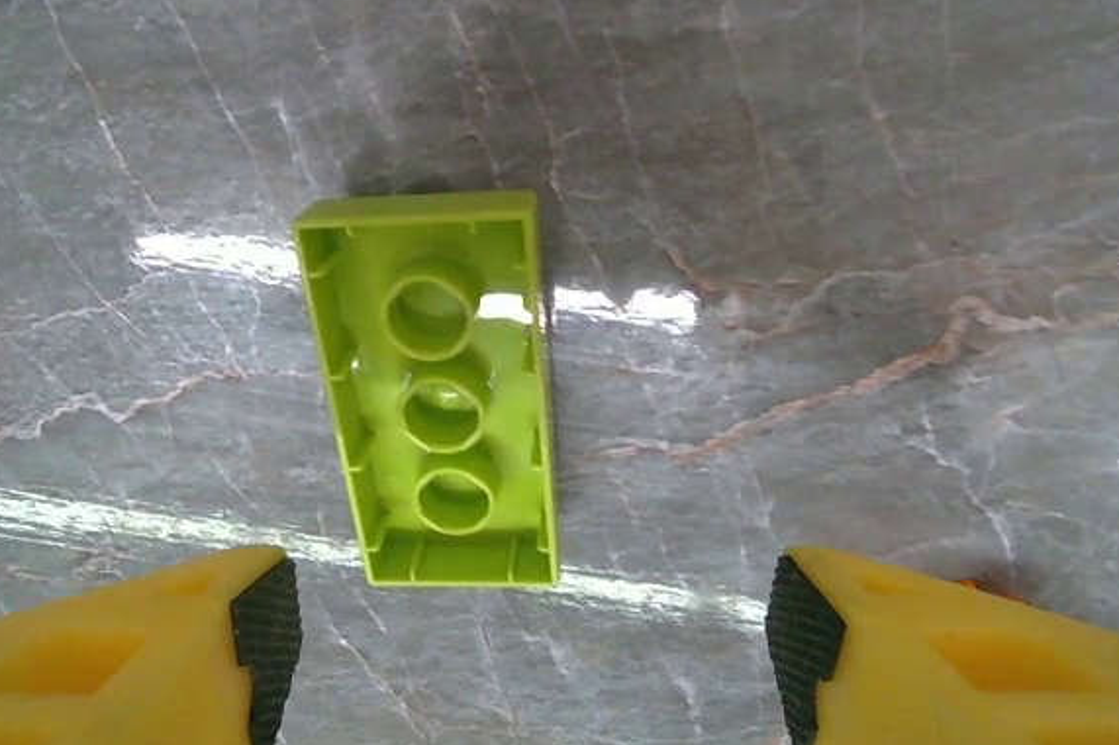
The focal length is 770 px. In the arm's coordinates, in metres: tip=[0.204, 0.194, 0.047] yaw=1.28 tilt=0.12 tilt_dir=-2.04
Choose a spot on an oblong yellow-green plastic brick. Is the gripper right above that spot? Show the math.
Oblong yellow-green plastic brick: at (434, 387)
Where the gripper would land: (551, 452)
Error right in the picture ≈ -0.017 m
Error up in the picture ≈ 0.009 m
Picture right, in the arm's axes = (cos(yaw), sin(yaw)) = (cos(1.28), sin(1.28)) = (0.287, 0.958)
Picture up, in the arm's axes = (-sin(yaw), cos(yaw)) = (-0.958, 0.287)
Move = error right * picture right + error up * picture up = -0.017 * (0.287, 0.958) + 0.009 * (-0.958, 0.287) = (-0.014, -0.014) m
Goal = tip + move = (0.204, 0.194) + (-0.014, -0.014) = (0.190, 0.180) m
Distance to move = sqrt((-0.014)^2 + (-0.014)^2) = 0.01980 m
Lined up (within 0.02 m)? 0.01980 < 0.02, so yes
